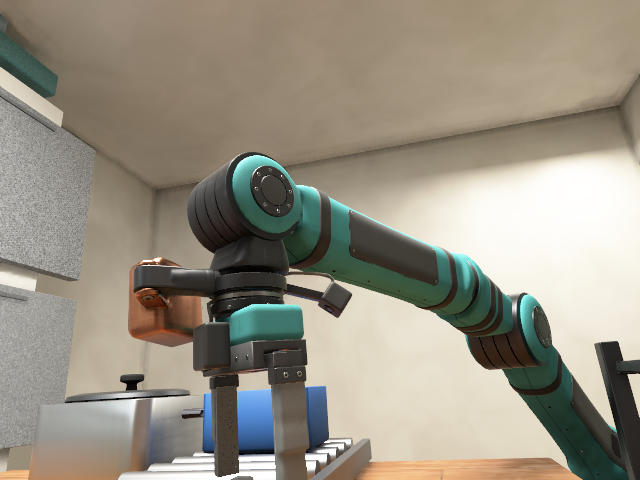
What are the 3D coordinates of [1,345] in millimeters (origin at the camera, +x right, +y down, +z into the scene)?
(-1235, 409, 1669)

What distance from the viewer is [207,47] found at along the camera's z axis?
224.9 centimetres

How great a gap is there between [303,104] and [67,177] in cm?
141.4

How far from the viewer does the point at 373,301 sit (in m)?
2.973

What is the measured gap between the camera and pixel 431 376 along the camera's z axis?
8.973 feet

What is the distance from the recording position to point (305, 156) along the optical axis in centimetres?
336.0

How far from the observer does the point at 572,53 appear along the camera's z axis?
2.453 m

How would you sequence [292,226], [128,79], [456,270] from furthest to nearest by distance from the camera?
[128,79]
[456,270]
[292,226]

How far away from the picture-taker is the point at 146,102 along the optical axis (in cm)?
263.7

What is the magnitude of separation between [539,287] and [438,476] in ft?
8.041

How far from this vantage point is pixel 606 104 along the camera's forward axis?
9.655ft

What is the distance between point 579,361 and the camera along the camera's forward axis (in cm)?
255.6

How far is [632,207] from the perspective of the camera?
2740 millimetres

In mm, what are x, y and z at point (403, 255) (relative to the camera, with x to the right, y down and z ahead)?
(100, 19, 517)

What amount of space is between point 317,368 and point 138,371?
1.361 metres

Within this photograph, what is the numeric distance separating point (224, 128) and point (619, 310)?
2.746 m

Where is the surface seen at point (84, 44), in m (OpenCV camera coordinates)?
(-1.194, -0.991, 2.182)

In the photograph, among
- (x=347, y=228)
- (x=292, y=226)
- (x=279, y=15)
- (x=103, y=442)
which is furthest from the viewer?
(x=279, y=15)

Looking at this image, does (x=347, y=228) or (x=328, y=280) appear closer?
(x=347, y=228)

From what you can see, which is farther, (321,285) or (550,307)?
(321,285)

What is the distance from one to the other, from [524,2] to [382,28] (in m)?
0.689

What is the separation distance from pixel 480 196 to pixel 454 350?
1.075 m
